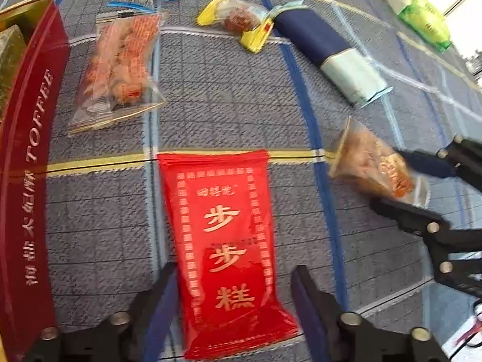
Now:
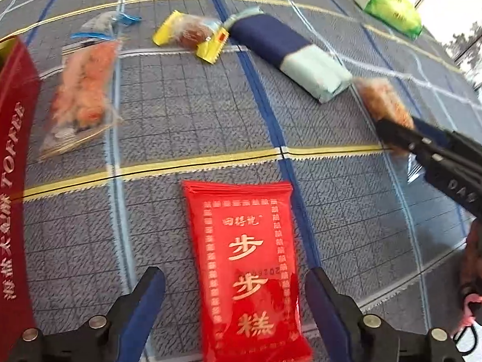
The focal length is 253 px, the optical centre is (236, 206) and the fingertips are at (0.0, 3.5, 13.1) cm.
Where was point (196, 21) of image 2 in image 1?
[243, 7]
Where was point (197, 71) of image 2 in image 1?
[240, 59]
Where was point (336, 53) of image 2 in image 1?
[372, 59]
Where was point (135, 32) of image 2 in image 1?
[175, 8]
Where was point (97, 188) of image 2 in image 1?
[132, 170]
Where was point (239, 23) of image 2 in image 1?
[283, 15]
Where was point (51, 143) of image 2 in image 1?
[83, 118]
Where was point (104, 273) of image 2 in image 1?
[134, 261]
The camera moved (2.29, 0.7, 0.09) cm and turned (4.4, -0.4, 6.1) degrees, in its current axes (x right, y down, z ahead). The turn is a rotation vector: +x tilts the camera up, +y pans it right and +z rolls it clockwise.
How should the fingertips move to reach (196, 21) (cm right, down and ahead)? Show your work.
In image 1: (243, 7)
Lens distortion: too large to triangulate
Depth by eye ≈ 16.1 cm
Right of the camera ≈ -3.2 cm
Down from the camera ≈ -14.8 cm
From the fingertips = (right, down, depth) - fingertips = (-3.2, -14.8, 16.1) - (0.0, 3.5, 13.1) = (-3.2, -18.3, 3.0) cm
Would closing now pinch that exact spot? no
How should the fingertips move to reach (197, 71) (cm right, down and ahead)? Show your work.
In image 1: (240, 59)
Lens distortion: too large to triangulate
Depth by eye ≈ 17.0 cm
Right of the camera ≈ -3.0 cm
Down from the camera ≈ -10.2 cm
From the fingertips = (right, down, depth) - fingertips = (-3.0, -10.2, 17.0) - (0.0, 3.5, 13.1) = (-3.0, -13.7, 3.9) cm
Would closing now pinch that exact spot? no
